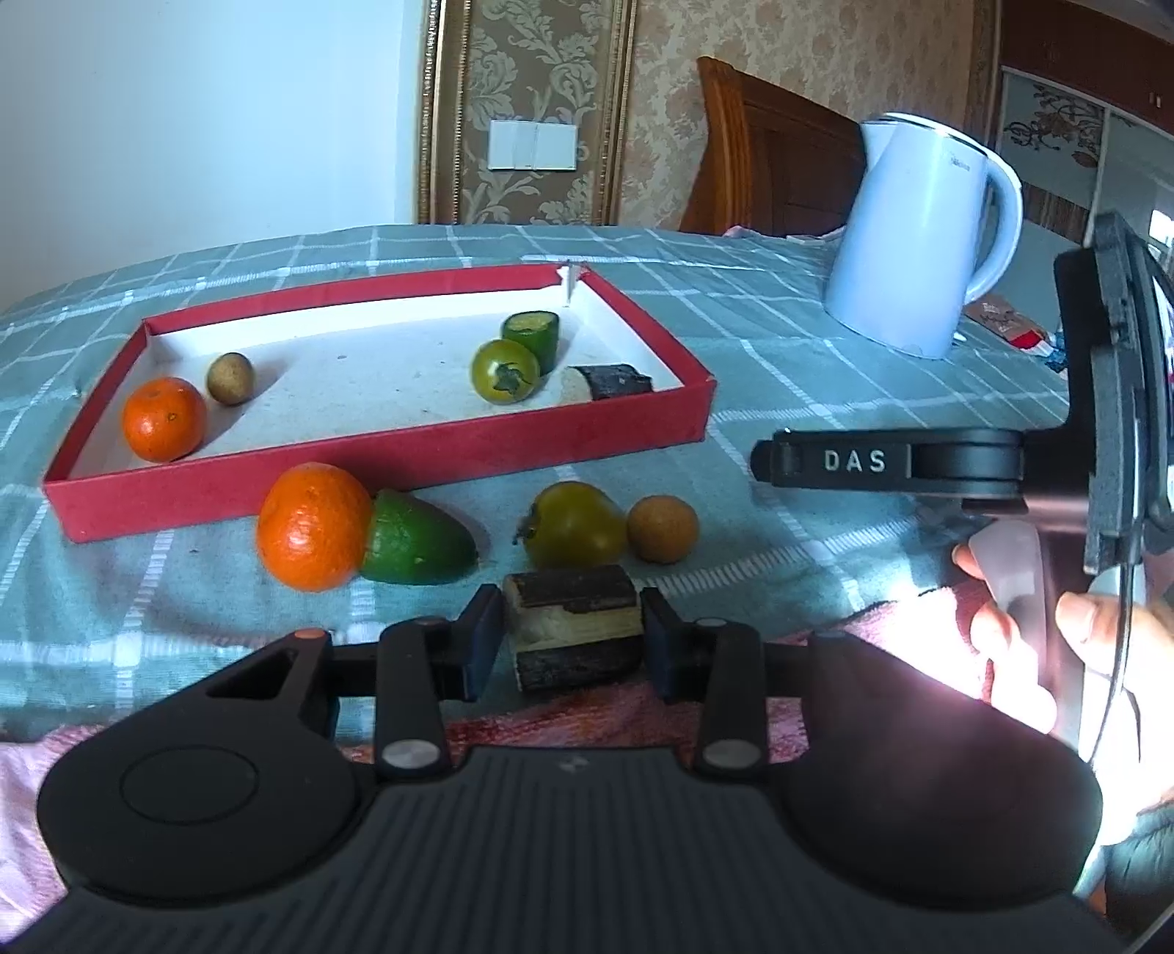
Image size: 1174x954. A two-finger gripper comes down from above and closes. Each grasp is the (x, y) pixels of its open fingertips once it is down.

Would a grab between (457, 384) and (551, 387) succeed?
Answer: Yes

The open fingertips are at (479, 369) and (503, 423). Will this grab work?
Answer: Yes

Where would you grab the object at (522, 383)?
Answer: [[467, 364], [546, 424]]

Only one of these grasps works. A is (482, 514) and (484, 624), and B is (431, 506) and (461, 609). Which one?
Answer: B

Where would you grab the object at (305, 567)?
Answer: [[245, 576], [496, 539]]

